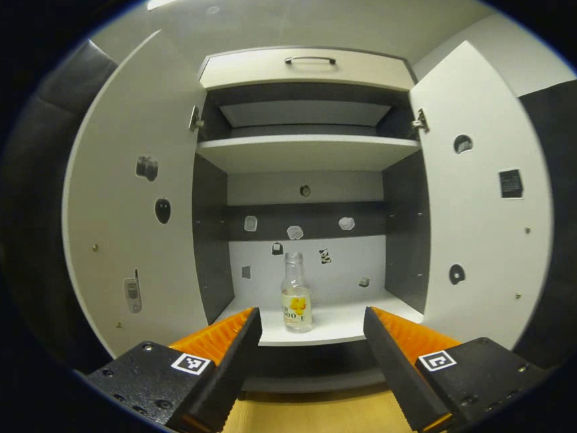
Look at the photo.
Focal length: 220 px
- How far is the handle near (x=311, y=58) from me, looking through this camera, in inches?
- The distance from the camera to the handle near (x=311, y=58) is 14.3 in.
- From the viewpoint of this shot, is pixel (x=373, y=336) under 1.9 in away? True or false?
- False
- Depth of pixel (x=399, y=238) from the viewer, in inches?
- Pixel (x=399, y=238) has a depth from the camera of 20.9 in.
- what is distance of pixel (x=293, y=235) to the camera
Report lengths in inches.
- In camera coordinates, pixel (x=293, y=235) has a depth of 24.7 in.
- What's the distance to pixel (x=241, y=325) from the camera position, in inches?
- Pixel (x=241, y=325) has a depth from the camera of 4.9 in.
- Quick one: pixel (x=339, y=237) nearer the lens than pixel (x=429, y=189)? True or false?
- False
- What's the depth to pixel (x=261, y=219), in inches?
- Pixel (x=261, y=219) lies at roughly 25.0 in from the camera.
